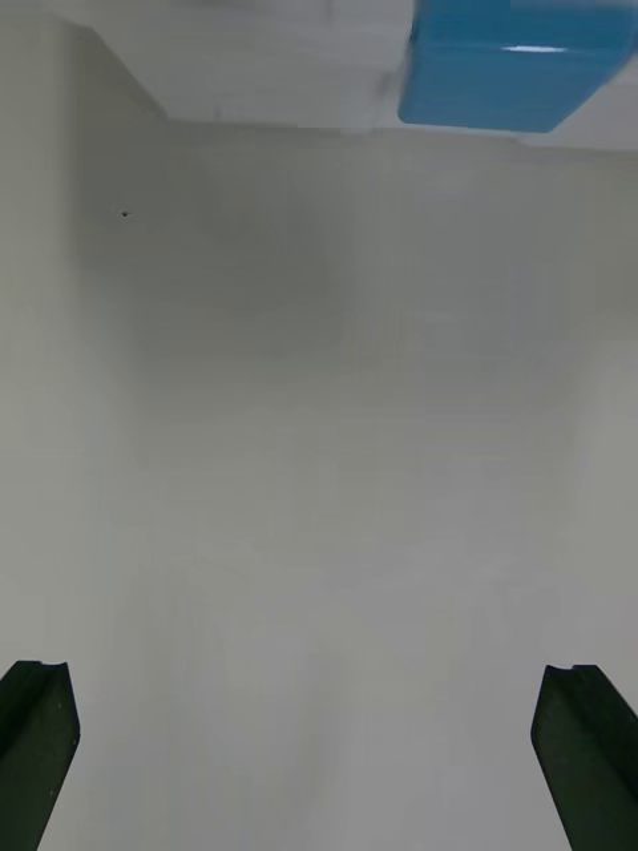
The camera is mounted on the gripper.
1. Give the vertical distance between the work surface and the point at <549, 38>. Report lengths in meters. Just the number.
0.106
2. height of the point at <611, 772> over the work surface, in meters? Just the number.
0.162
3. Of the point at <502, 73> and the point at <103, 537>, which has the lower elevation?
point at <103, 537>
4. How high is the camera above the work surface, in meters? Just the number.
0.229
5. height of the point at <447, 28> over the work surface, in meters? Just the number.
0.107
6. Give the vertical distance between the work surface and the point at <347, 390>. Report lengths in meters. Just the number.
0.000
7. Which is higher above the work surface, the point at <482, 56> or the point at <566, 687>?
point at <566, 687>
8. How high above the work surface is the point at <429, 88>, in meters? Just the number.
0.084
